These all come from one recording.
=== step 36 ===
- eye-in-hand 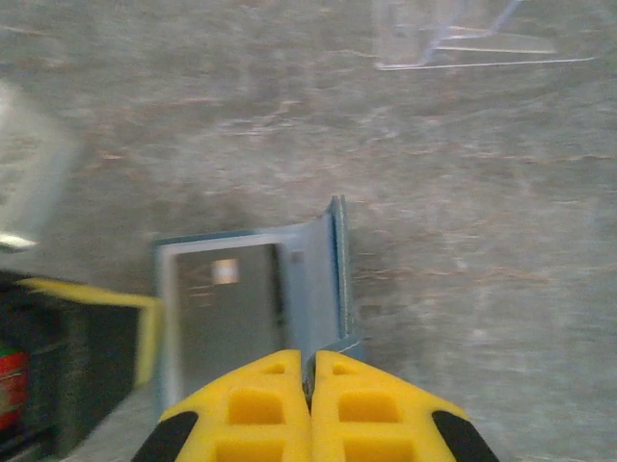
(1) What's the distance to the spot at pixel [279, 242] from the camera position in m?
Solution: About 0.179 meters.
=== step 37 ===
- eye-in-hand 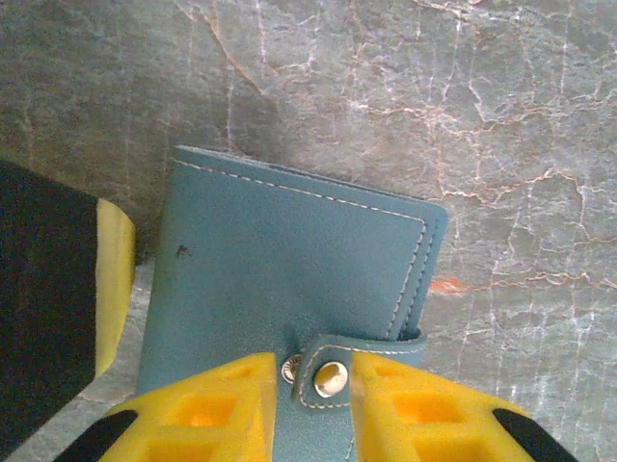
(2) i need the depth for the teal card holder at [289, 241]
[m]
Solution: Roughly 0.094 meters from the viewpoint.
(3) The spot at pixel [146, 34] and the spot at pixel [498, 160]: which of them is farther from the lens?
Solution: The spot at pixel [498, 160] is the more distant one.
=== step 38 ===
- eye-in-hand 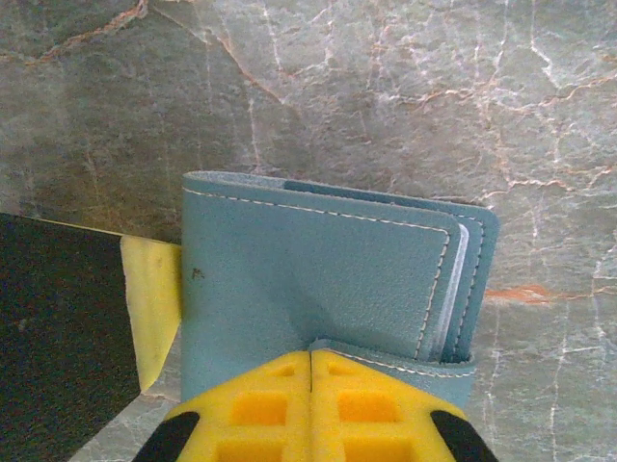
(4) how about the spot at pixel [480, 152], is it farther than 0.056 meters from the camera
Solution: yep
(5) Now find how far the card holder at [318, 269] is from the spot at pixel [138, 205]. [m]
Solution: 0.060 meters
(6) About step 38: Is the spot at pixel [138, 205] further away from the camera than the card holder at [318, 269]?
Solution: yep
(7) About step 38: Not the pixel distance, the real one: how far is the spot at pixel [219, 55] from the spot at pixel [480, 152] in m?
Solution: Around 0.073 meters.
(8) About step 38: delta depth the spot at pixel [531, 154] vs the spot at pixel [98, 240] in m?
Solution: My estimate is 0.023 meters.
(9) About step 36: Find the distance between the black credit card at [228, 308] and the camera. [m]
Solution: Close to 0.172 meters.
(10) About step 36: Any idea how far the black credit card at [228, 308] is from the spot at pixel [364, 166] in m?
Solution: Around 0.095 meters, point to point.
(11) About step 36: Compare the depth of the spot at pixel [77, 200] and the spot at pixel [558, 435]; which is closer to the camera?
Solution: The spot at pixel [558, 435], by the look of it.
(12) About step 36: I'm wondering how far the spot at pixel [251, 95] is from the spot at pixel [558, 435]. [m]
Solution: Approximately 0.217 meters.
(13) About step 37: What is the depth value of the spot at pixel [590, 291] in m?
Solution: Its depth is about 0.141 meters.
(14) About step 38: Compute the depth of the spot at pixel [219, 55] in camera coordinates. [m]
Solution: Its depth is about 0.098 meters.
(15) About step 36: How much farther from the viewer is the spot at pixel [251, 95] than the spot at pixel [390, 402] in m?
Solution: Looks like 0.130 meters.
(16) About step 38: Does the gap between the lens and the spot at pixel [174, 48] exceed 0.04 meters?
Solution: yep
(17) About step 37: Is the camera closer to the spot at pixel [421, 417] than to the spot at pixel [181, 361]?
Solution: yep
